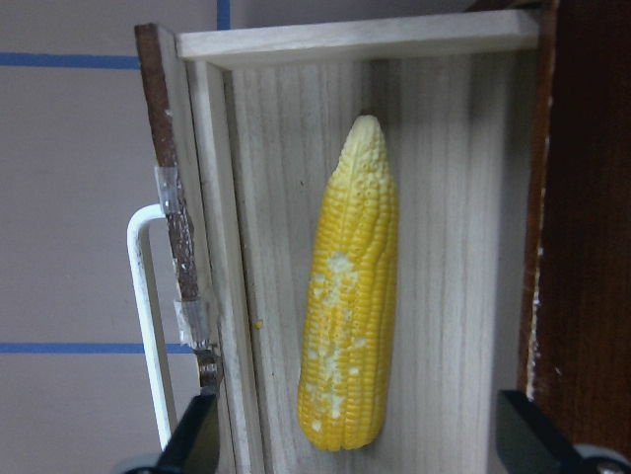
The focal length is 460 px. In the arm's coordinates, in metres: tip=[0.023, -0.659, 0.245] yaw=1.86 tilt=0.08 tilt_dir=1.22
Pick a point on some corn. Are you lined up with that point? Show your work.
Corn: at (351, 296)
Spot straight below the gripper: (333, 325)
Gap right in the picture ≈ 0.009 m
Gap up in the picture ≈ 0.015 m
Picture right, in the arm's axes = (cos(yaw), sin(yaw)) = (cos(1.86), sin(1.86)) = (-0.285, 0.958)
Picture up, in the arm's axes = (-sin(yaw), cos(yaw)) = (-0.958, -0.285)
Move = gap right * picture right + gap up * picture up = 0.009 * (-0.285, 0.958) + 0.015 * (-0.958, -0.285) = (-0.017, 0.004) m
Goal = tip + move = (0.023, -0.659) + (-0.017, 0.004) = (0.006, -0.655) m
Distance to move = sqrt((-0.017)^2 + 0.004^2) = 0.017 m
Lined up (within 0.02 m)? 0.017 < 0.02, so yes
